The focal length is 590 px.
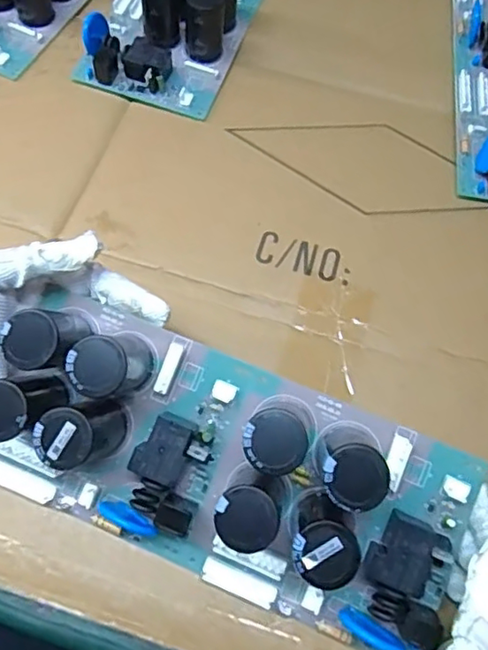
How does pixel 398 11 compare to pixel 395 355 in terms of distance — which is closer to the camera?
pixel 395 355

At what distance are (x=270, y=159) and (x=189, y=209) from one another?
0.08 metres

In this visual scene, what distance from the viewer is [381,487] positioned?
269 mm

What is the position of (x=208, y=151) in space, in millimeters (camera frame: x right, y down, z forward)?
(-27, -133, 438)

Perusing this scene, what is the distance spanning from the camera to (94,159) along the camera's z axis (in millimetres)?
429

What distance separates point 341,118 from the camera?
45.9cm

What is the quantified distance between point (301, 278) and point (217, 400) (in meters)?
0.11

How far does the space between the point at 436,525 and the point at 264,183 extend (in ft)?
0.83

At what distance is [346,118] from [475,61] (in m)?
0.12

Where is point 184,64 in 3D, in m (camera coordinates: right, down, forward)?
(-0.048, -0.211, 0.461)

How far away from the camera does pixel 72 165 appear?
16.75 inches

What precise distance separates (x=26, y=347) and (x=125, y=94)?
25.4cm

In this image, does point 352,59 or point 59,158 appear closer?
point 59,158

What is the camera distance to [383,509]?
0.32 metres

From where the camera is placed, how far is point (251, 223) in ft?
1.35

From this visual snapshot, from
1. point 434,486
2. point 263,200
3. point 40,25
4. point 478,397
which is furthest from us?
point 40,25

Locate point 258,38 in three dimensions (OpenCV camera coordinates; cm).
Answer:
(1.3, -24.6, 48.5)

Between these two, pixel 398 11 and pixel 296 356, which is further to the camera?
pixel 398 11

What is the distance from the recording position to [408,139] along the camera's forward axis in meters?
0.45

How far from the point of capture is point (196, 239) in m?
0.41

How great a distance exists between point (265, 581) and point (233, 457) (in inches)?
2.50

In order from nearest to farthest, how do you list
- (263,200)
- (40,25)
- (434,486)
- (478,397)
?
(434,486) < (478,397) < (263,200) < (40,25)

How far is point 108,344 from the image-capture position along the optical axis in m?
0.28
